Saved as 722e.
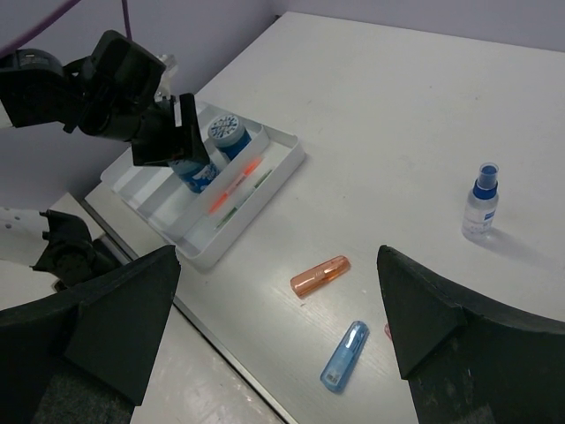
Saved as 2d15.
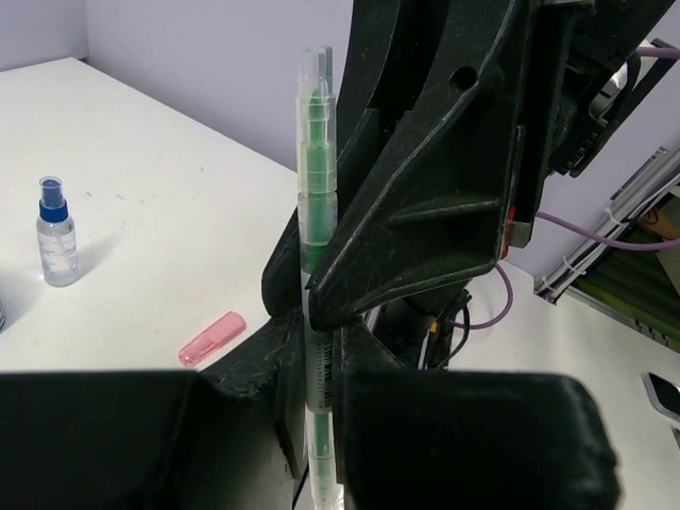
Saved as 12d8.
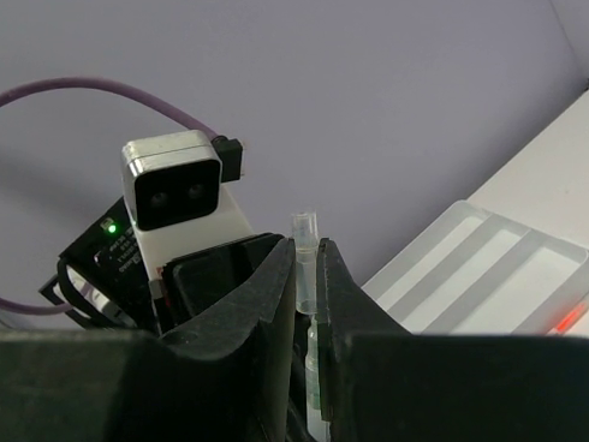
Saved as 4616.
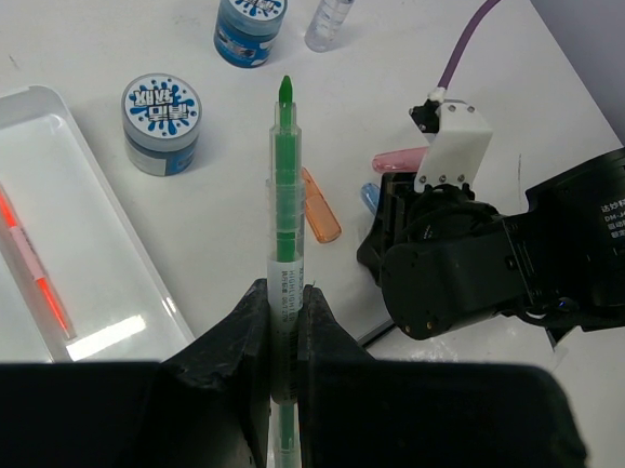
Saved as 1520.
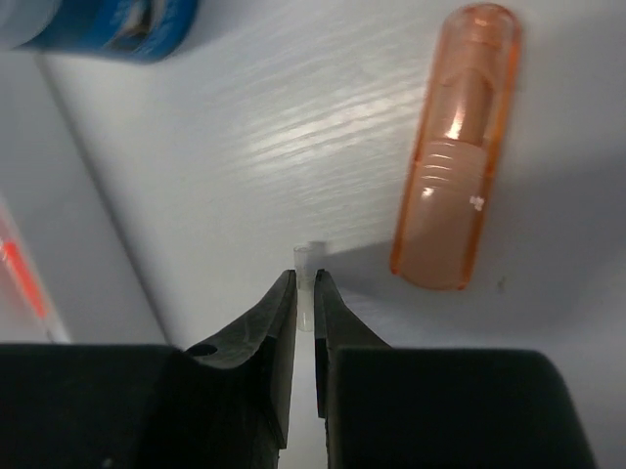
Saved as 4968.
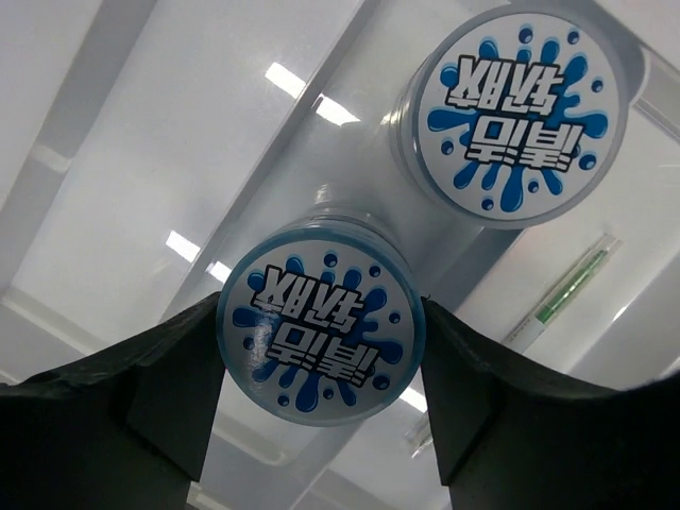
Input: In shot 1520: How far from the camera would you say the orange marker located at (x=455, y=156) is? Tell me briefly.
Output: Estimated at 0.113 m.
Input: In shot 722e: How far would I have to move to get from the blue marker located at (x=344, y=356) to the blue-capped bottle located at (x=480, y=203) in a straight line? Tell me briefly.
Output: approx 0.232 m
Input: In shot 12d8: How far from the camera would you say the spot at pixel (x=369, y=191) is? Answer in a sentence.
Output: The depth is 0.789 m.
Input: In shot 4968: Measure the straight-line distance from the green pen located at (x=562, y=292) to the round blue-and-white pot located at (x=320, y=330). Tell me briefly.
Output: Around 0.144 m.
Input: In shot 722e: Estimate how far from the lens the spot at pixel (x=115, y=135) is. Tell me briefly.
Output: Close to 0.412 m.
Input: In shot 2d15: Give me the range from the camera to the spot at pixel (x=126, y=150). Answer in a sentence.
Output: The spot at pixel (x=126, y=150) sits about 0.645 m away.
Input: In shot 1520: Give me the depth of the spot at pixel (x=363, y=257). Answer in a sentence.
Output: That's 0.144 m.
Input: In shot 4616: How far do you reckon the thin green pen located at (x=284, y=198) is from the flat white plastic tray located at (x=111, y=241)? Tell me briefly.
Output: Straight line: 0.310 m.
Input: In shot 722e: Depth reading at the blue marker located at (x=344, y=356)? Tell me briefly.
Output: About 0.403 m from the camera.
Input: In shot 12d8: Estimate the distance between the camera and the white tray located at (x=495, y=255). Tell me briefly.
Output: Depth: 0.647 m.
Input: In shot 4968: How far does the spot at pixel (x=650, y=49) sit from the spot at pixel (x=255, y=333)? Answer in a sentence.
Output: That's roughly 0.204 m.
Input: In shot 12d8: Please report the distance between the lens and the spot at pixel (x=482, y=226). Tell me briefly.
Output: Around 0.686 m.
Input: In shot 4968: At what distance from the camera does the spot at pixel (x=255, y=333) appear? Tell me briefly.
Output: 0.123 m, roughly.
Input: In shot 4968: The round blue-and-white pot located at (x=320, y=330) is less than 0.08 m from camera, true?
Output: No.
